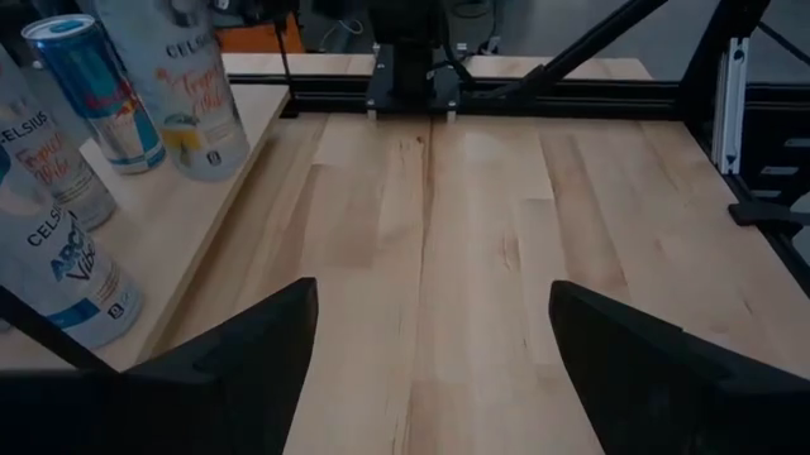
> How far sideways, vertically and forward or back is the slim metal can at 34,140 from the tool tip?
Estimate: 28.6cm left, 1.7cm up and 20.6cm forward.
